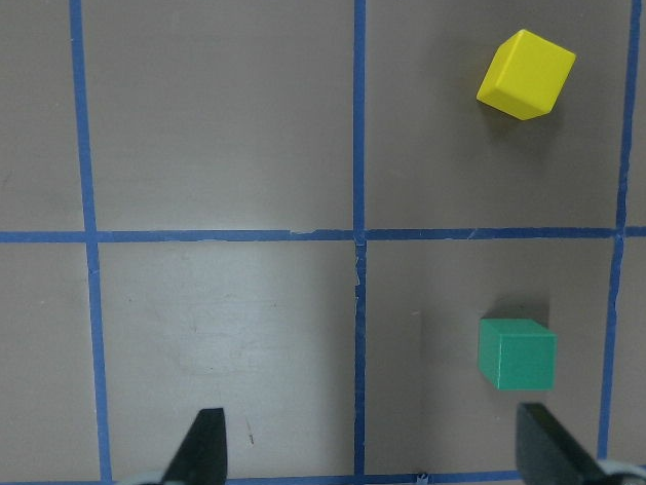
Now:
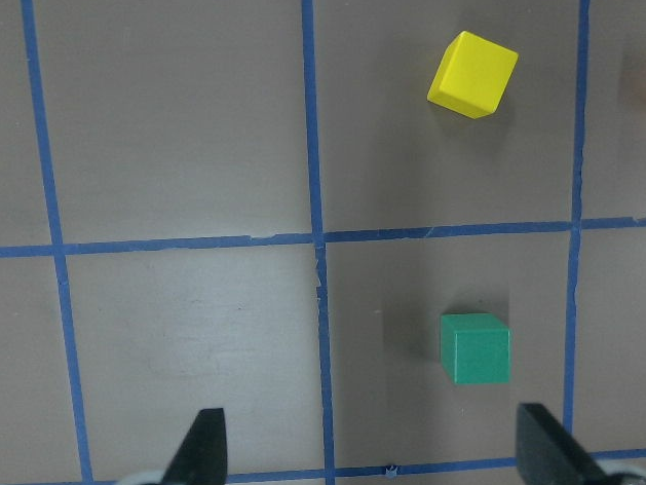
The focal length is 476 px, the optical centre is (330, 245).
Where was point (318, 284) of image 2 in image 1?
[357, 282]
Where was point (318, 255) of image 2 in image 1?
[359, 253]
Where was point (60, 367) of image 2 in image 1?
[84, 359]
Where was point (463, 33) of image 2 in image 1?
[521, 31]
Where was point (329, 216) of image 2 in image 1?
[371, 213]
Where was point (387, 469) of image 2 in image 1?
[418, 477]
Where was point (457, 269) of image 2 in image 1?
[499, 273]
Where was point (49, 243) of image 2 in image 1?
[82, 229]
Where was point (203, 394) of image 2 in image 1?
[233, 393]
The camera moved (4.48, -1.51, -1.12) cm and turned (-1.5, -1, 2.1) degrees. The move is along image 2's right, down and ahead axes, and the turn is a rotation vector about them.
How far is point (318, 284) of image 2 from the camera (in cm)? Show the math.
Match in image 1: (357, 282)
Lens distortion: small
With the camera's turn undone = (357, 282) rotated by (1.5, 1, -2.1) degrees = (366, 268)
Disparity in x = 366 - 318 = 48 px
Pixels from centre = 366 - 330 = 36 px
Depth = (focal length * move right - pixels from centre * move ahead) / disparity = (476 * 4.48 - 36 * (-1.12)) / 48 = (2132.48 - (-40.32)) / 48 = 2172.8 / 48 = 45.3 cm
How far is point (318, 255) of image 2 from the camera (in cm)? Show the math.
Match in image 1: (359, 253)
Lens distortion: small
With the camera's turn undone = (359, 253) rotated by (1.5, 1, -2.1) degrees = (367, 239)
Disparity in x = 367 - 318 = 49 px
Pixels from centre = 367 - 330 = 37 px
Depth = (focal length * move right - pixels from centre * move ahead) / disparity = (476 * 4.48 - 37 * (-1.12)) / 49 = (2132.48 - (-41.44)) / 49 = 2173.92 / 49 = 44.4 cm
